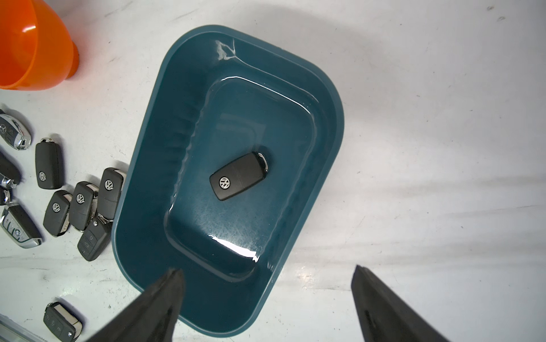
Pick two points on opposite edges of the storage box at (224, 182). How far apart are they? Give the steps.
Actual size: about 16.9 cm
Edge pixels: (137, 141), (305, 221)
Size in pixels = sqrt((305 - 137)^2 + (221 - 141)^2) = 186 px
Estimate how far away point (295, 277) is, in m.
0.230
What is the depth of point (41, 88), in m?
0.234
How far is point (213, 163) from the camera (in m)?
0.236
